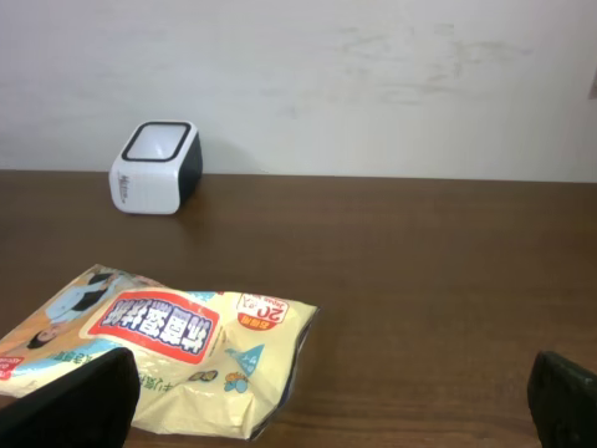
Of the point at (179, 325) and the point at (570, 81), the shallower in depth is the point at (179, 325).
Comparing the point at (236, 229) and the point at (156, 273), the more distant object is the point at (236, 229).
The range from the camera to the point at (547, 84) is 0.527 m.
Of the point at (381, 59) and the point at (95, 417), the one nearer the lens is the point at (95, 417).
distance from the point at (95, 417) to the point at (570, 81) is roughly 0.647 m
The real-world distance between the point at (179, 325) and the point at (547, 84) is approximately 0.555 m.
